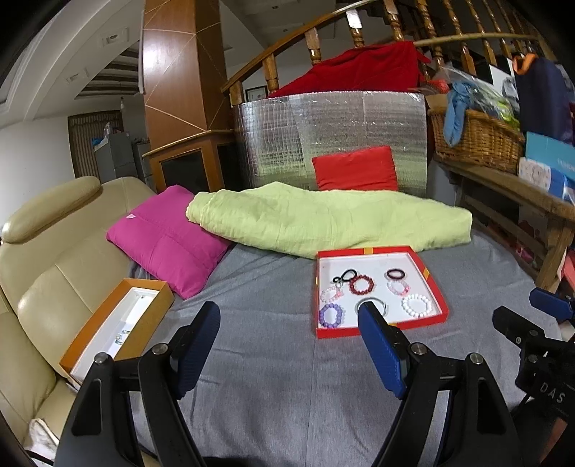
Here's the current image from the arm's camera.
(1) The red cushion near (x=356, y=169) closer than the surface at (x=147, y=248)?
[A] Yes
[B] No
Solution: B
(2) How far back from the lens is the green quilt near (x=323, y=219)?
[A] 1223mm
[B] 625mm
Solution: B
(3) Is the surface at (x=158, y=240) nearer the camera than the surface at (x=189, y=163), or is it the reverse?
[A] the surface at (x=158, y=240)
[B] the surface at (x=189, y=163)
Solution: A
